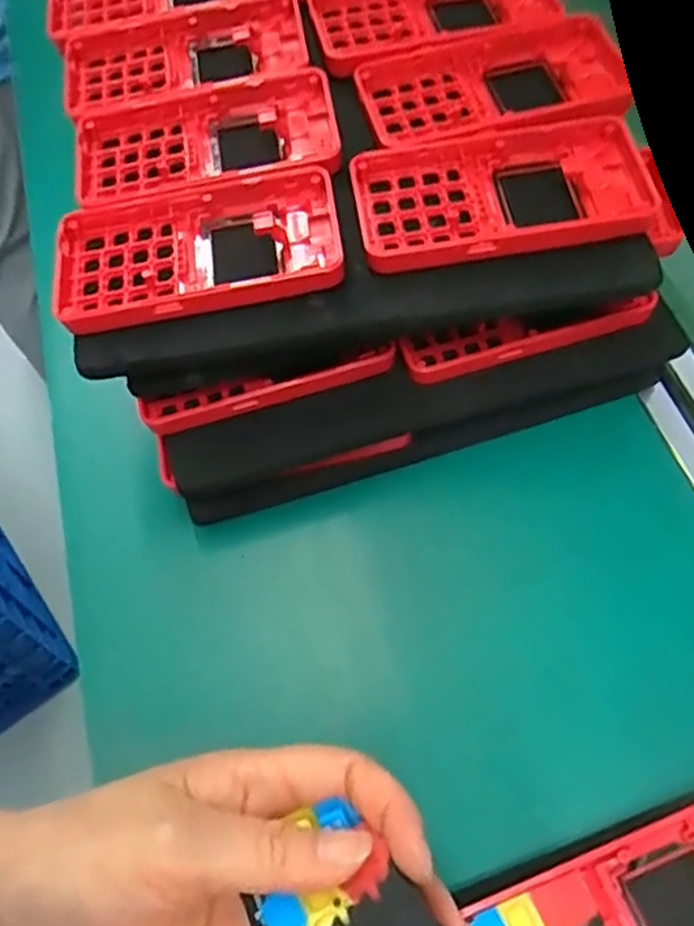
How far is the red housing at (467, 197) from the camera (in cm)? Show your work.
Endpoints: (357, 216), (646, 171)
Physical size: about 12.9 cm
Apparent size = sqrt((646 - 357)^2 + (216 - 171)^2) = 292 px
Focal length: about 740 px
Depth = focal length * physical size / apparent size = 740 * 12.9 / 292 = 32.7 cm
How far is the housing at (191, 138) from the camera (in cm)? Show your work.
Endpoints: (75, 156), (336, 118)
Physical size: about 12.6 cm
Apparent size = sqrt((336 - 75)^2 + (156 - 118)^2) = 264 px
Depth = focal length * physical size / apparent size = 740 * 12.6 / 264 = 35.3 cm
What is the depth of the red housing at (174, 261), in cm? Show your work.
Endpoints: (52, 278), (338, 225)
Physical size: about 12.7 cm
Apparent size = sqrt((338 - 52)^2 + (278 - 225)^2) = 291 px
Depth = focal length * physical size / apparent size = 740 * 12.7 / 291 = 32.3 cm
